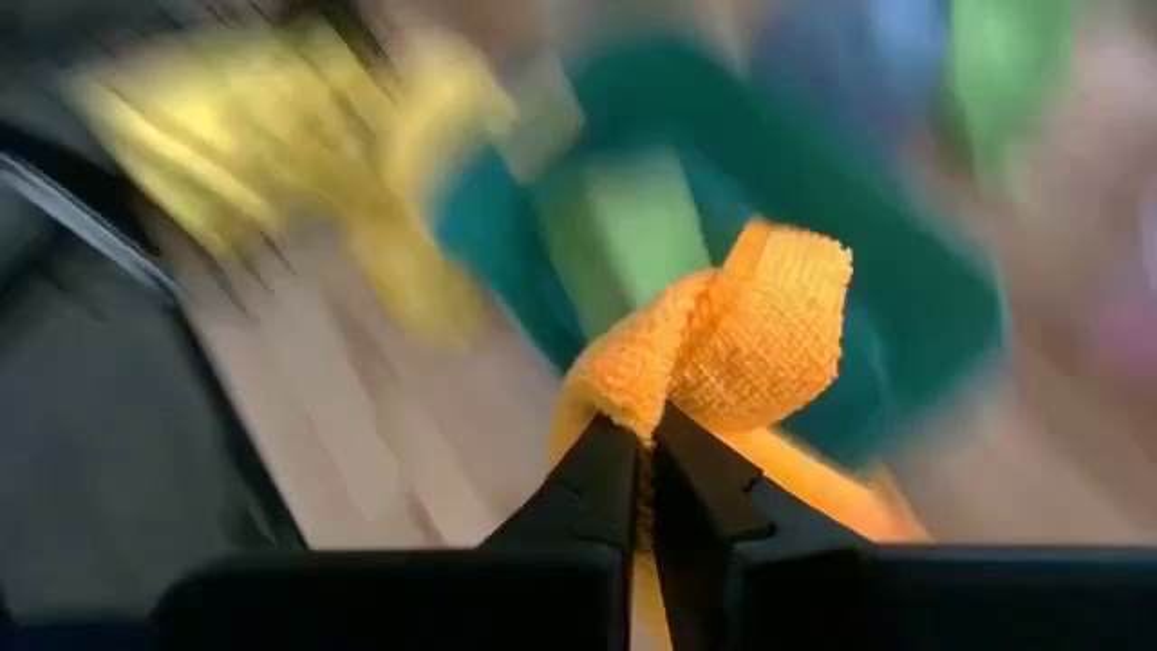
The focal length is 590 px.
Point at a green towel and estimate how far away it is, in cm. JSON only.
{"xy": [620, 235], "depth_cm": 27.2}
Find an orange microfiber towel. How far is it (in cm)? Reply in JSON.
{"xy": [725, 349], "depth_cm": 11.8}
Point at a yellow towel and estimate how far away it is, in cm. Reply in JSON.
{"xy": [250, 123], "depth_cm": 43.9}
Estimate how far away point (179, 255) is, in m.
0.550
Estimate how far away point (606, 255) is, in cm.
27.9
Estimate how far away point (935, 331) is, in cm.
28.9
